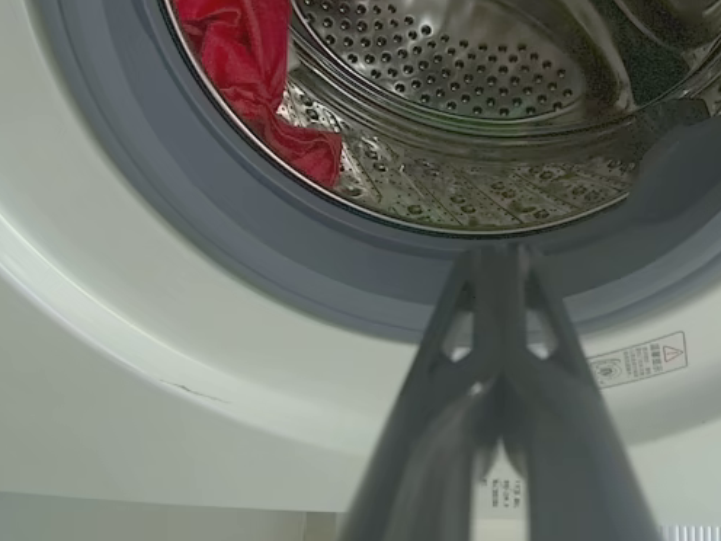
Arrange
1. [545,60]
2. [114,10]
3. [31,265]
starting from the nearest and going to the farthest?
1. [114,10]
2. [31,265]
3. [545,60]

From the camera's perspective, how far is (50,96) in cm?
35.0

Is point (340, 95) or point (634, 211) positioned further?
point (340, 95)

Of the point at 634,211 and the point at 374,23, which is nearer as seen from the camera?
the point at 634,211

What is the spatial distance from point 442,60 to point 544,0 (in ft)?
0.39

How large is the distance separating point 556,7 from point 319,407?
17.23 inches

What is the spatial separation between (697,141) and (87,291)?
32.9 cm

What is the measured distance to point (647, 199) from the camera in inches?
14.39

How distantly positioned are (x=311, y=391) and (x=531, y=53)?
1.391 ft

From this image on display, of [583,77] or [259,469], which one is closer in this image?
[259,469]

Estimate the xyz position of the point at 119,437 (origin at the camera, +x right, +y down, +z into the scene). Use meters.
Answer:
(-0.138, 0.097, 0.462)

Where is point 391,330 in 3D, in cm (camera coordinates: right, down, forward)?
(1.7, 3.3, 39.1)

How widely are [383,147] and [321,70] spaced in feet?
0.32

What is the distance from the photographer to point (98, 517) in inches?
37.14

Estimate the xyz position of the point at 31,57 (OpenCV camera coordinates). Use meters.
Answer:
(-0.142, -0.093, 0.340)

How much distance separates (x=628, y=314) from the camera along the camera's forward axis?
355mm

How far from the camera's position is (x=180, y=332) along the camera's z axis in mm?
424

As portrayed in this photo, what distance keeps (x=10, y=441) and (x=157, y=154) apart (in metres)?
0.24

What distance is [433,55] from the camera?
70.6 cm

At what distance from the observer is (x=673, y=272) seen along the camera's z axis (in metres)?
0.33

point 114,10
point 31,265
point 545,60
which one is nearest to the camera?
point 114,10

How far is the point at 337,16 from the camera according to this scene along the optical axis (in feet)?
2.29

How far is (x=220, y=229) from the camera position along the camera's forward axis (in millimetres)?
375
